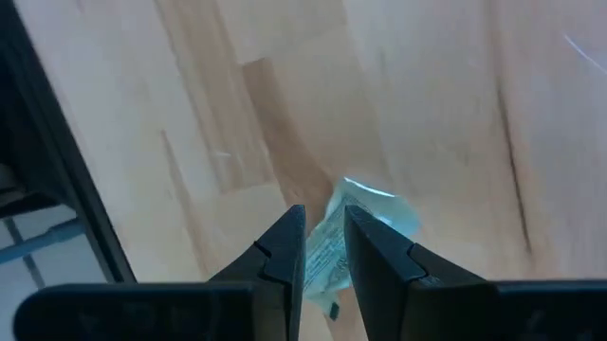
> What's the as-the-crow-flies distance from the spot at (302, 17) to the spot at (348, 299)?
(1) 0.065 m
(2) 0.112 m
2
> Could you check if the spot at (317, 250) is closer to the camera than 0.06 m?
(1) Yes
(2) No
2
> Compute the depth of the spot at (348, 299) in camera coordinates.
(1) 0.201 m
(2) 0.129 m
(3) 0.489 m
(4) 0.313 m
2
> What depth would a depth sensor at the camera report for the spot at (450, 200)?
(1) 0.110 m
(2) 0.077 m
1
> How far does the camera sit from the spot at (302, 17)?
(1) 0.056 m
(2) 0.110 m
2
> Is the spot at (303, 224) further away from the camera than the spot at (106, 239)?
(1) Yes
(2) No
2
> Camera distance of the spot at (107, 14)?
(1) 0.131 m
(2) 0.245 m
1
